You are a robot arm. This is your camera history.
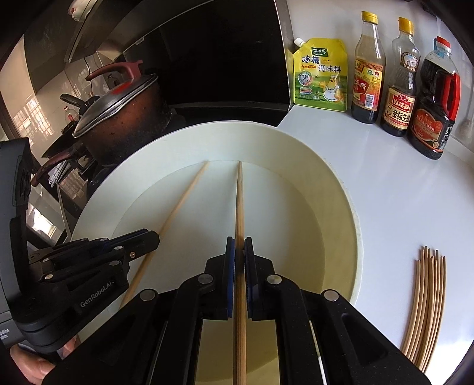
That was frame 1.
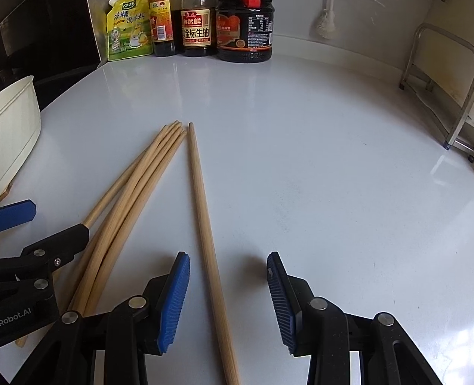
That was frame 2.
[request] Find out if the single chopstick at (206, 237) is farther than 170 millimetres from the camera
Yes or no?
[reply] no
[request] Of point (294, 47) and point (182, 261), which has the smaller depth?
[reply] point (182, 261)
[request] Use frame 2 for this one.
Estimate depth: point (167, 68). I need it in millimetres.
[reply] 342 millimetres
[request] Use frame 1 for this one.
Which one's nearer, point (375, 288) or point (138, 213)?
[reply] point (375, 288)
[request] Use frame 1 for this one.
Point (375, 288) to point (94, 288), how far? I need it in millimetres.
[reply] 229 millimetres
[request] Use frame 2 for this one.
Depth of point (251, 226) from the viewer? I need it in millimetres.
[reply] 145 millimetres
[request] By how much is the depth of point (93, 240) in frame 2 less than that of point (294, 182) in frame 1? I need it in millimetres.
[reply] 64 millimetres
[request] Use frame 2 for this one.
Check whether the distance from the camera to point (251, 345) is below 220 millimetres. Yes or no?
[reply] yes
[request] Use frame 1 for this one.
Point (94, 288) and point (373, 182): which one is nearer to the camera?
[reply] point (94, 288)
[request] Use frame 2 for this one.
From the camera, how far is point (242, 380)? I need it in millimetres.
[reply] 86 millimetres
